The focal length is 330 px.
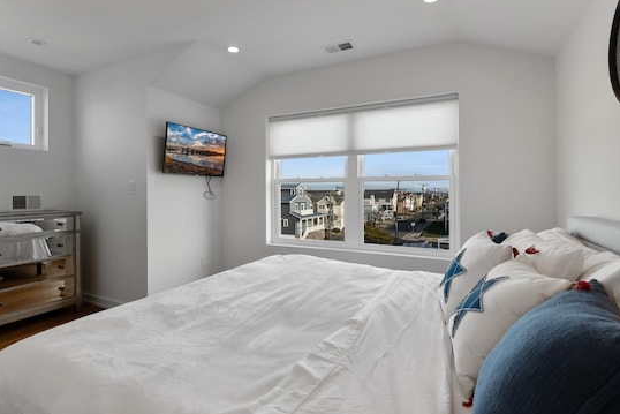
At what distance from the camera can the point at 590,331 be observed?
62cm

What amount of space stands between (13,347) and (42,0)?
2.39 metres

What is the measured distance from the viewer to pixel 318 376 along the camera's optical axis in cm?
97

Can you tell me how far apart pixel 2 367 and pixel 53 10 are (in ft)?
8.35

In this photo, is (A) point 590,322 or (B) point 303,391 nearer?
(A) point 590,322

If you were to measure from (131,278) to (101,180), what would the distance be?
3.66ft

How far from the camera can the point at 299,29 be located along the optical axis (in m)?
2.67

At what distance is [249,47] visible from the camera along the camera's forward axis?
301 cm

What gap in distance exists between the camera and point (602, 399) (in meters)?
0.55

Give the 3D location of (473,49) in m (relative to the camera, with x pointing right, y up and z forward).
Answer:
(1.40, 1.37, 2.89)

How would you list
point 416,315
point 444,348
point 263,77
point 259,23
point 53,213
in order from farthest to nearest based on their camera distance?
point 263,77 → point 53,213 → point 259,23 → point 416,315 → point 444,348

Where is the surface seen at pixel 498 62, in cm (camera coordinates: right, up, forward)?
(157, 121, 282)

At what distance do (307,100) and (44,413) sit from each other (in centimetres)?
325

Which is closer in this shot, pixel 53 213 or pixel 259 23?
pixel 259 23

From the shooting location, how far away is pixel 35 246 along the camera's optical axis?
291cm

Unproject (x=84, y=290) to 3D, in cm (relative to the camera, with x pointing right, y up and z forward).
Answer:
(-257, -94, 364)

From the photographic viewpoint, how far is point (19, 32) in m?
2.59

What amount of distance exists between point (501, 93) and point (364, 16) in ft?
4.36

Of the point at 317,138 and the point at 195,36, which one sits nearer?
the point at 195,36

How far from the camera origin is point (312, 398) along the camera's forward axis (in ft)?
2.91

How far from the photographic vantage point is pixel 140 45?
9.49ft

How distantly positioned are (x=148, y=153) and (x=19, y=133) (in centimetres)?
139

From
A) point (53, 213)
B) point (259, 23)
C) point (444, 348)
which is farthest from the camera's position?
point (53, 213)
